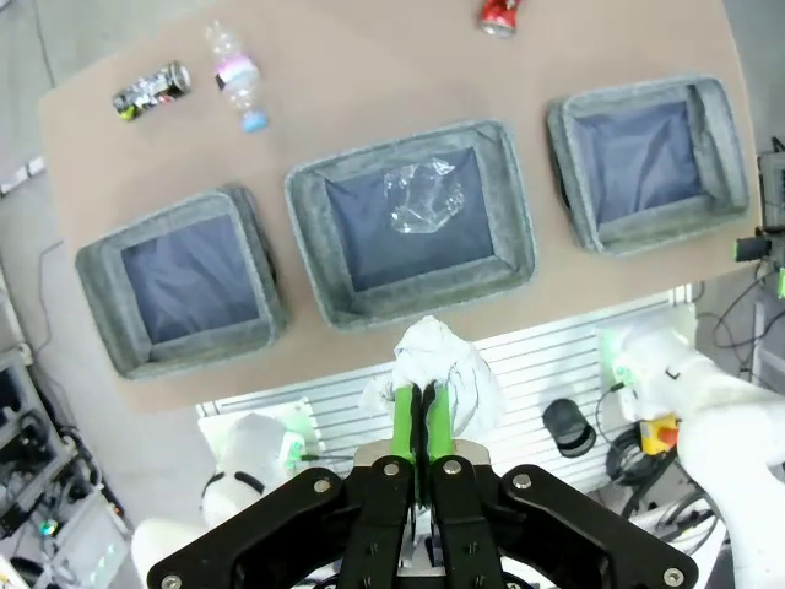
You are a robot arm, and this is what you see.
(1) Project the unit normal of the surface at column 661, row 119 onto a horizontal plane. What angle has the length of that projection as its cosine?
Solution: about 88 degrees
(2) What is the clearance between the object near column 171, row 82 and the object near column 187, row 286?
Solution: about 0.14 meters
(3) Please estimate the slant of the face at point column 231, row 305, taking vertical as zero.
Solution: about 89 degrees
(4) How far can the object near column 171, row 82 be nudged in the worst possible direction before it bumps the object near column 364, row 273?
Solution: about 0.21 meters
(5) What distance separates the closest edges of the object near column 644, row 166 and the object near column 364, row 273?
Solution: about 0.06 meters
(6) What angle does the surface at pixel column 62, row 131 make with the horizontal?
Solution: about 0 degrees
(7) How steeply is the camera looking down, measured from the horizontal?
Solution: about 74 degrees
